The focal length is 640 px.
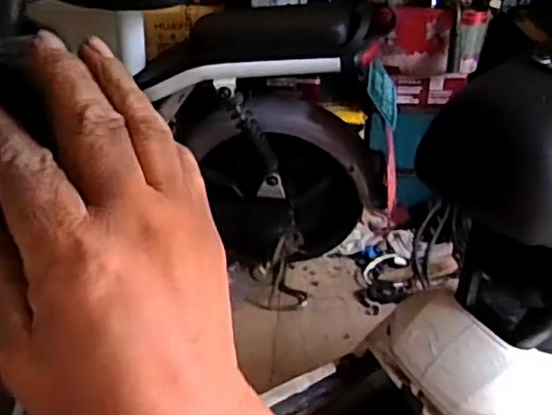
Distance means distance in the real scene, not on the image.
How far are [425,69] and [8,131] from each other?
114.7cm

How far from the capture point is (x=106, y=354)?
225 millimetres

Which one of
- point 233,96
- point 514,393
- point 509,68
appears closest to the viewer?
point 509,68

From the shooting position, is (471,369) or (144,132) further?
(471,369)

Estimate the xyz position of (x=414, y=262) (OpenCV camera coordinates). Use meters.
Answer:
(0.318, 0.124, 1.462)

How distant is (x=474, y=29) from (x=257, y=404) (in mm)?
1112

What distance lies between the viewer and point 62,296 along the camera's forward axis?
0.22m

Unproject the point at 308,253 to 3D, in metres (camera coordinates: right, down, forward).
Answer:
(0.071, 0.097, 1.374)

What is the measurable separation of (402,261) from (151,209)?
127.8 cm

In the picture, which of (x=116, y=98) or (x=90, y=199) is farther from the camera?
(x=116, y=98)

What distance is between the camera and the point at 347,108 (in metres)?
1.49

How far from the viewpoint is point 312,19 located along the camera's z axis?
1.09 metres

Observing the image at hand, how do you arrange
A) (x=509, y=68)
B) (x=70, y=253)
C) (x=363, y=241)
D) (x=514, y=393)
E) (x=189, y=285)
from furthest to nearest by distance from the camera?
(x=363, y=241), (x=514, y=393), (x=509, y=68), (x=189, y=285), (x=70, y=253)

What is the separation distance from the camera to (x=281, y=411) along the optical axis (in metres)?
0.81

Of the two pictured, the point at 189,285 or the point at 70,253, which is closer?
the point at 70,253

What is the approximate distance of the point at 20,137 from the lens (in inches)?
9.85

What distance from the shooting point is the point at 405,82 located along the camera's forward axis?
1.35 meters

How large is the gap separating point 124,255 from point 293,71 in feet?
3.08

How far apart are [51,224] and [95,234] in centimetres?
1.5

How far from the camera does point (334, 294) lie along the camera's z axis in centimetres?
142.6

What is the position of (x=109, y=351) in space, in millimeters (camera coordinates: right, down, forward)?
(-57, 49, 225)

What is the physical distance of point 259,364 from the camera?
1260mm

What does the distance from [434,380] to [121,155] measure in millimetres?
603
